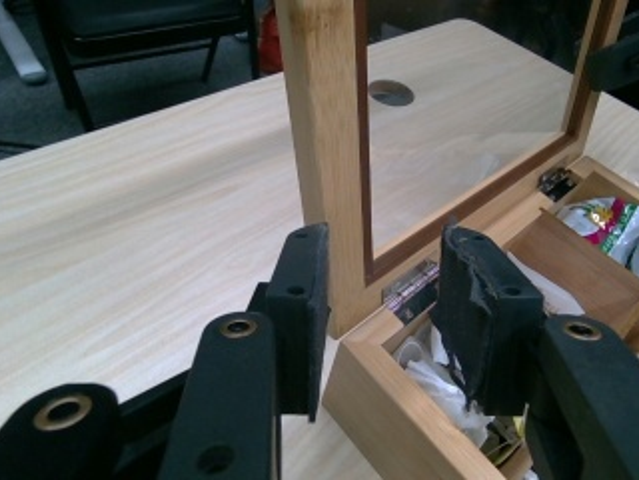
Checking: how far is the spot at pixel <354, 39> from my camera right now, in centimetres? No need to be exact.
12 cm.
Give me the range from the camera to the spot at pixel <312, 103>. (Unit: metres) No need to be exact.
0.12 m.
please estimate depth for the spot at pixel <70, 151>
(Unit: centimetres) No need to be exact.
34 cm.
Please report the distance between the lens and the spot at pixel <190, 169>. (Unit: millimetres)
341 mm.
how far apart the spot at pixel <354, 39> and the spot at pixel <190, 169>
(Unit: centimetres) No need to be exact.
25 cm.
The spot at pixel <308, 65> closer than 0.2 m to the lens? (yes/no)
Yes.
